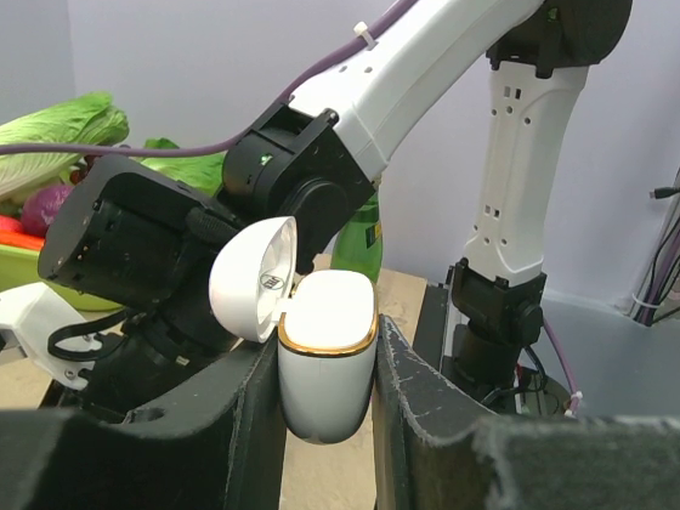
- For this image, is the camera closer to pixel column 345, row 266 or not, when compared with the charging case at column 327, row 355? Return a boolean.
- false
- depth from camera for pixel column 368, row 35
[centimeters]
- 28.1 centimeters
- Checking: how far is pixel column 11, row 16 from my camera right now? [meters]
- 0.726 meters
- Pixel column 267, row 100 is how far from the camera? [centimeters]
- 77.9 centimeters
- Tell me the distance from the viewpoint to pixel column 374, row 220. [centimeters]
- 61.9 centimeters
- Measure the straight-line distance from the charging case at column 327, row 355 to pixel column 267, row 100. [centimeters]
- 74.2 centimeters
